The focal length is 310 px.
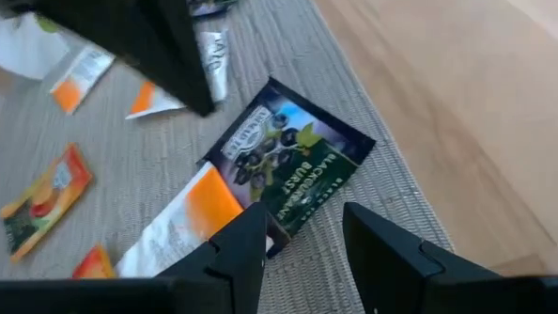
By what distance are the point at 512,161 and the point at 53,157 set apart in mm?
318

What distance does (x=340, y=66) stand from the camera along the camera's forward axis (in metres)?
0.168

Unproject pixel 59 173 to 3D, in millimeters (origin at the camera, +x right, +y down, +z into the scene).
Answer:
(-176, 13, 243)

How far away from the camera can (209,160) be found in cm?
17.5

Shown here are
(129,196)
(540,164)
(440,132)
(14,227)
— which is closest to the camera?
(540,164)

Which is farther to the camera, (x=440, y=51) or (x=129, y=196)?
(x=129, y=196)

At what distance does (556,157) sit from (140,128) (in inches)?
9.12

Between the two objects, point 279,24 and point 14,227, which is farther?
point 14,227

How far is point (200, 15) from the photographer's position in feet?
0.846

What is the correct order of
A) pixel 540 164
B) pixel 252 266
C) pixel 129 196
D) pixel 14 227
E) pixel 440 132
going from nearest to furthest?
pixel 252 266
pixel 540 164
pixel 440 132
pixel 129 196
pixel 14 227

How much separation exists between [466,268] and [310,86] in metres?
0.127

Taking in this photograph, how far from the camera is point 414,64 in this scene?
14.8 cm

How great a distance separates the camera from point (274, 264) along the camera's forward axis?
0.132 m

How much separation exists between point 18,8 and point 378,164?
0.132 meters

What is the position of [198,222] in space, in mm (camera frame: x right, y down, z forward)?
(-42, 34, 158)

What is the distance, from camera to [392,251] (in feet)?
0.230

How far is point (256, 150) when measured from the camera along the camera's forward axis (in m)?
0.163

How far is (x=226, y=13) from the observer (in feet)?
0.797

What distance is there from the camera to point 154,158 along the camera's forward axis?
0.200 metres

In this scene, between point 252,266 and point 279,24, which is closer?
point 252,266

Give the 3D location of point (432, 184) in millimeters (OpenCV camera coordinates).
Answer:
(61, 11, 120)

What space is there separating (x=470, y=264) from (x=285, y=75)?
0.471 feet

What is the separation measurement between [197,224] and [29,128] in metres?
0.268
